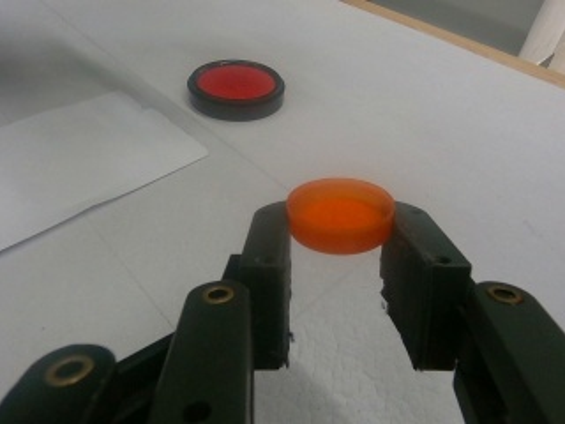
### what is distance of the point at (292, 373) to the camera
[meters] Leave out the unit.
0.142

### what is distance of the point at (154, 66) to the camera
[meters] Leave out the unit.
0.311

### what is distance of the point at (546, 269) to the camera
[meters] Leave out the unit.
0.184

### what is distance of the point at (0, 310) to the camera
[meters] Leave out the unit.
0.155

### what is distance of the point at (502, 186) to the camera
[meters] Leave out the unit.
0.229

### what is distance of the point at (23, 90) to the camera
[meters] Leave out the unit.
0.272

